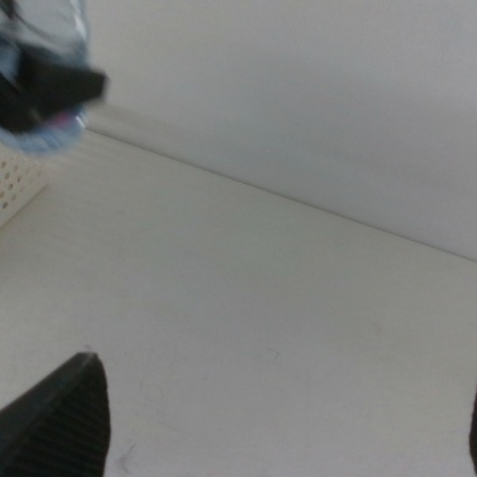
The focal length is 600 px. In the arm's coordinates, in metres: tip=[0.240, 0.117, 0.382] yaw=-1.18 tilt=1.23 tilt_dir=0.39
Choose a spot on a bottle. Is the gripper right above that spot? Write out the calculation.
Bottle: pixel (52, 32)
Going straight down, the gripper lands: below the picture
Gap right in the picture ≈ -0.135 m
Gap up in the picture ≈ 0.301 m
Picture right, in the arm's axes = (cos(yaw), sin(yaw)) = (cos(-1.18), sin(-1.18)) = (0.381, -0.925)
Picture up, in the arm's axes = (-sin(yaw), cos(yaw)) = (0.925, 0.381)
Move = gap right × picture right + gap up × picture up = -0.135 × (0.381, -0.925) + 0.301 × (0.925, 0.381) = (0.227, 0.240) m
New position = tip + move = (0.240, 0.117) + (0.227, 0.240) = (0.467, 0.357) m
Length of the move = √(0.227² + 0.240²) = 0.330 m
Lined up (within 0.02 m)? 0.330 ≥ 0.02, so no
